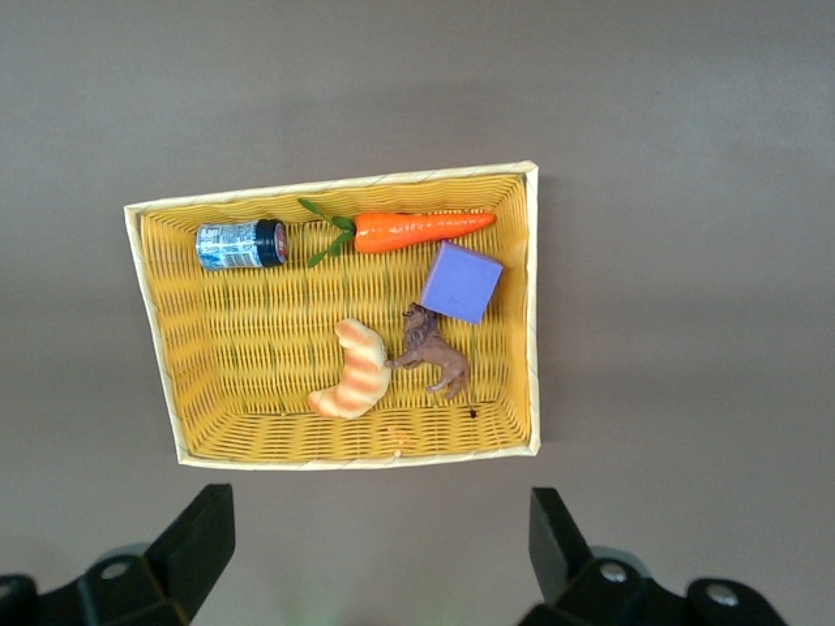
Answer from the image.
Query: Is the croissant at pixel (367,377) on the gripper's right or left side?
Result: left
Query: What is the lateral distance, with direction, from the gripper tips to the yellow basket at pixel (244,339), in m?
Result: left by 0.182 m
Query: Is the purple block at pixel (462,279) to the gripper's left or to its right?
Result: right
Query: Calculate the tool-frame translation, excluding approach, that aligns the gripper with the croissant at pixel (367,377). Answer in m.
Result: left by 0.042 m / down by 0.049 m
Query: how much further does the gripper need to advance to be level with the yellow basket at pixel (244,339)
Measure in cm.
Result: 40.3 cm
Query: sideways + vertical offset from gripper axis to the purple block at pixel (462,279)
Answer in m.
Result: right by 0.053 m / up by 0.056 m
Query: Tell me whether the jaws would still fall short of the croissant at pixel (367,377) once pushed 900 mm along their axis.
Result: nope
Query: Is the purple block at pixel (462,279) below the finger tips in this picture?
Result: nope
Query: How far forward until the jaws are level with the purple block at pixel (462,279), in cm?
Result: 32.4 cm
